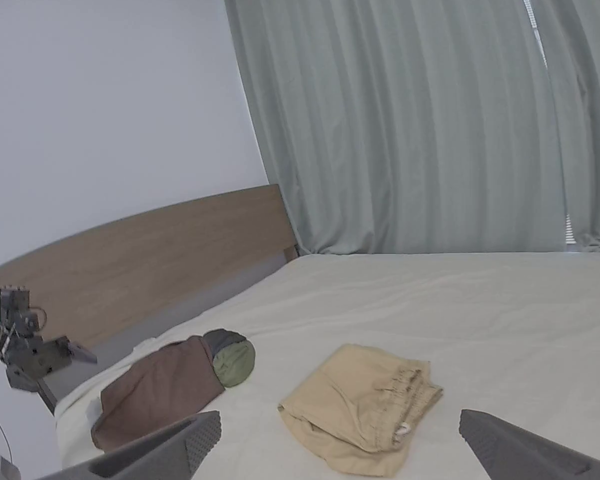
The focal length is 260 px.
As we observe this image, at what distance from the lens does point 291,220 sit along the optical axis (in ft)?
5.33

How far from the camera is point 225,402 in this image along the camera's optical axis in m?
0.50

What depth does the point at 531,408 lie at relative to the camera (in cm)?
24.7

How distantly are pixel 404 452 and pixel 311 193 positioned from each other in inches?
53.71

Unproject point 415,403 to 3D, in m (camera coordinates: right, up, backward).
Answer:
(0.181, -0.258, -0.332)

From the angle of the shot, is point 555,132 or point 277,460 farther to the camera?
point 555,132

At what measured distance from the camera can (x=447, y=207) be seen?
1058 millimetres

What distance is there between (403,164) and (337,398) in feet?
3.49

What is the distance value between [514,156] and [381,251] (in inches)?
30.85

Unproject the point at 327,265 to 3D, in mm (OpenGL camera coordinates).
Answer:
(141, -130, -1305)

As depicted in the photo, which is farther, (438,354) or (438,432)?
(438,354)

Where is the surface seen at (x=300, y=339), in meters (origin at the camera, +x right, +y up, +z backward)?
(-0.001, -0.272, -0.676)

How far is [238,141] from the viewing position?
4.915ft

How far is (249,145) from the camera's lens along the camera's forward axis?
1558 millimetres

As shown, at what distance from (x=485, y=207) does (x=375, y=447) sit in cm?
106.5

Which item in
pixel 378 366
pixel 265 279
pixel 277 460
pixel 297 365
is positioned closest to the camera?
pixel 277 460

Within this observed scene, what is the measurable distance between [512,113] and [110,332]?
1.75 metres

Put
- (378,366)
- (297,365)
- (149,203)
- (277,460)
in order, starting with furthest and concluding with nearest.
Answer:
(149,203) → (297,365) → (378,366) → (277,460)

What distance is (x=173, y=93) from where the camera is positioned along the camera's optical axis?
1218mm

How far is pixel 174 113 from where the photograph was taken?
121.9 cm

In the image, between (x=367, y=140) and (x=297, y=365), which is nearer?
(x=297, y=365)

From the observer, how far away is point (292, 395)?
1.360 feet

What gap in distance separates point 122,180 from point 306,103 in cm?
97.4
